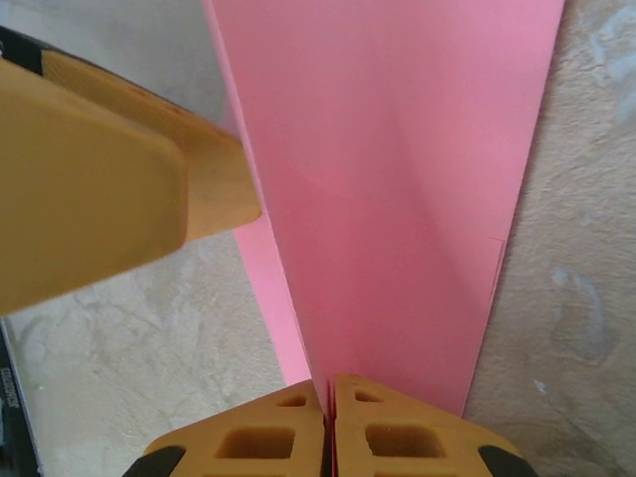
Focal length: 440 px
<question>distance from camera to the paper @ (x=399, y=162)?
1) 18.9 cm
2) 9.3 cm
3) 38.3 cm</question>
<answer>2) 9.3 cm</answer>
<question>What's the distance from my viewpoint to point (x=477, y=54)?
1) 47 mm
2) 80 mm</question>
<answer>2) 80 mm</answer>
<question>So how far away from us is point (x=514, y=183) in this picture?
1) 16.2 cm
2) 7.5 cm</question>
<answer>2) 7.5 cm</answer>
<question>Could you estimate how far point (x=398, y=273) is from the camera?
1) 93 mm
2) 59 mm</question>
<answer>1) 93 mm</answer>
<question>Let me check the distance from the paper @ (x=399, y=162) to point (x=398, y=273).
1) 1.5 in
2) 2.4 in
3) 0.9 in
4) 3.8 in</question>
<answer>3) 0.9 in</answer>
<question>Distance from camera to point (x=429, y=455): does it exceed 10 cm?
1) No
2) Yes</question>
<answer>1) No</answer>
